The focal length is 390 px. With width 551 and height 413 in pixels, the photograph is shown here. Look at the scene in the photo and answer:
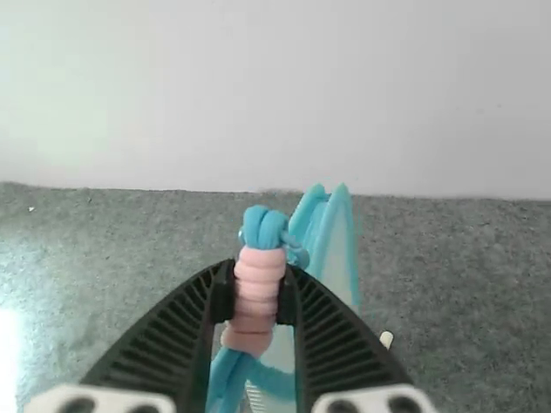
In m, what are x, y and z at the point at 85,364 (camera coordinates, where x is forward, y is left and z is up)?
(0.458, 0.220, -0.183)

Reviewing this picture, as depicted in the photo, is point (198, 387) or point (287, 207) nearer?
point (198, 387)

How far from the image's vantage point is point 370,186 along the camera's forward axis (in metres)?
0.54

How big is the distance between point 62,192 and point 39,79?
22.0 centimetres

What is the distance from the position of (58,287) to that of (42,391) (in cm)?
14.8

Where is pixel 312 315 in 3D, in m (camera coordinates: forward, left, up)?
(0.105, -0.010, -0.029)

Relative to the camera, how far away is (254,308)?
4.82 inches

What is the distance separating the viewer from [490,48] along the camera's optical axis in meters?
0.38

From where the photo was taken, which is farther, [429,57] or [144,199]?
[144,199]

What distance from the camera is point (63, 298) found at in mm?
534

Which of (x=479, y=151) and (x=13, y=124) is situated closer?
(x=479, y=151)

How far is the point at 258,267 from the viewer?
120mm

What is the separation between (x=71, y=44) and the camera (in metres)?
0.50

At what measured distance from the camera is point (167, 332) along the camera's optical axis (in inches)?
3.73

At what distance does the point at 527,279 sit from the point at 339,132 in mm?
266

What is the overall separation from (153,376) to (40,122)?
2.119 ft

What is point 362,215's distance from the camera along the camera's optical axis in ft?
1.72

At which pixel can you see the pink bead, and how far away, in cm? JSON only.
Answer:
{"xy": [255, 290], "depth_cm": 12.1}
